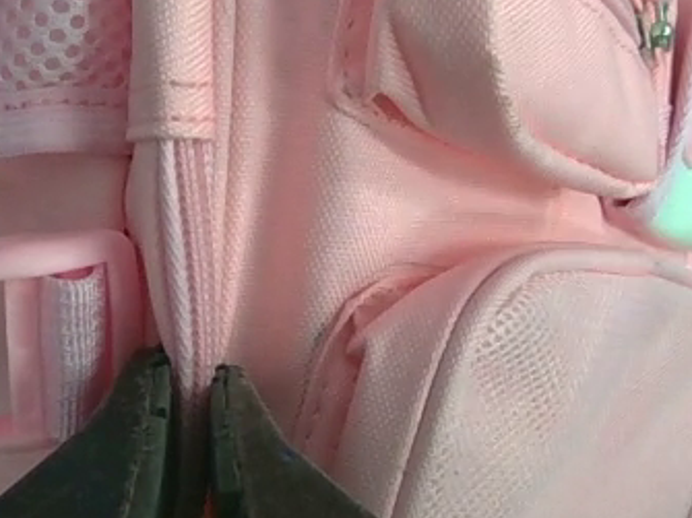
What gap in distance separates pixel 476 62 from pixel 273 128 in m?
0.032

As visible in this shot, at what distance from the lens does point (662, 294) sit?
184mm

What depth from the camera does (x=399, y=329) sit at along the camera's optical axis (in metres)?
0.139

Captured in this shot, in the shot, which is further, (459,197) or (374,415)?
(459,197)

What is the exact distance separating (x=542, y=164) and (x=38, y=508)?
0.351ft

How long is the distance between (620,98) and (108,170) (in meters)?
0.101

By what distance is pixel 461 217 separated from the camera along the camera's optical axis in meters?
0.158

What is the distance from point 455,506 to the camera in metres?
0.139

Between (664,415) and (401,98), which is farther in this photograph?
(664,415)

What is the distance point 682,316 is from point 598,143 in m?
0.044

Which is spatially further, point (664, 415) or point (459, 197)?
point (664, 415)

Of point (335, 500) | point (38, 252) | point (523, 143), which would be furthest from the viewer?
point (523, 143)

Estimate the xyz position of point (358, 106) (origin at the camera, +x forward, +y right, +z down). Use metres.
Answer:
(0.141, 0.001, -0.024)

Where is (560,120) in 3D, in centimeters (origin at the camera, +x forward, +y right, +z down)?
(16.1, 3.6, -2.4)

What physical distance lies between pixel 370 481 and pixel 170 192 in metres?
0.051

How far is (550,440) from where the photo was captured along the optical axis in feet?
0.512

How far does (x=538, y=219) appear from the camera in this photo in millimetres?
174

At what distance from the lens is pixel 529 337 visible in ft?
0.483

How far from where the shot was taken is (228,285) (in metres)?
0.138

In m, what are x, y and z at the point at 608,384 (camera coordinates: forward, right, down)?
(0.171, 0.047, 0.023)

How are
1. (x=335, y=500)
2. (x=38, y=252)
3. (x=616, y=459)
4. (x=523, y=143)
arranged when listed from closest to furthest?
(x=335, y=500), (x=38, y=252), (x=523, y=143), (x=616, y=459)

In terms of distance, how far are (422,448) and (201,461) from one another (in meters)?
0.032

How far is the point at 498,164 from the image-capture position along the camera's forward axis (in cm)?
15.6
